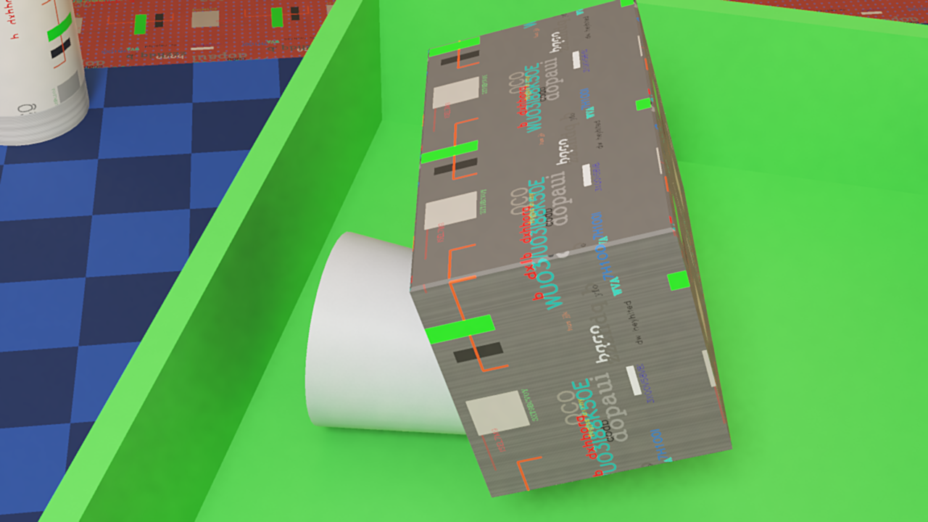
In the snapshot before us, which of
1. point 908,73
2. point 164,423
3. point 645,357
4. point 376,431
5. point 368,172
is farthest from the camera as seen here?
point 368,172

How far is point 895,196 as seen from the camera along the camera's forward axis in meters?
0.608

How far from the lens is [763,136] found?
608 millimetres

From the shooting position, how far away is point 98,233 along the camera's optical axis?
1.925 feet

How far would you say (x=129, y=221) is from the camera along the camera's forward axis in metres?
0.593

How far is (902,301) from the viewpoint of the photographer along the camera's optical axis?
558 millimetres

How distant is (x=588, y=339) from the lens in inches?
15.01

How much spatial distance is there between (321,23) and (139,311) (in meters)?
1.945

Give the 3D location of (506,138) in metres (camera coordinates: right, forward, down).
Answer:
(0.012, 0.418, -0.034)

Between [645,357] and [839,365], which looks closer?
[645,357]

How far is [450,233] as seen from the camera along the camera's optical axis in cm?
38.8

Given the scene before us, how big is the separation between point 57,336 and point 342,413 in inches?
5.11

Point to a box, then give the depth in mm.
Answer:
(562, 255), 366 mm

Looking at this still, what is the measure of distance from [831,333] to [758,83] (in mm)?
110

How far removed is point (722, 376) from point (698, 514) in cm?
6.5

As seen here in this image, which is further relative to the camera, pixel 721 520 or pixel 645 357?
pixel 721 520

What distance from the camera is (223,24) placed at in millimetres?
2444

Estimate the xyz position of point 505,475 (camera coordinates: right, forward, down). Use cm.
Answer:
(1.1, 41.0, 5.9)
